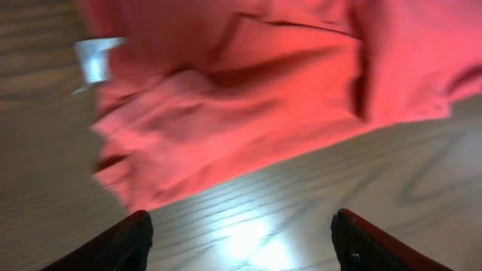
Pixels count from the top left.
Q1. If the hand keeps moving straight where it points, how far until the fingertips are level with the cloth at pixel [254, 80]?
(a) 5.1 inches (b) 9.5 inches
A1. (a)

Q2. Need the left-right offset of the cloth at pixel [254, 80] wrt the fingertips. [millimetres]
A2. 11 millimetres right.

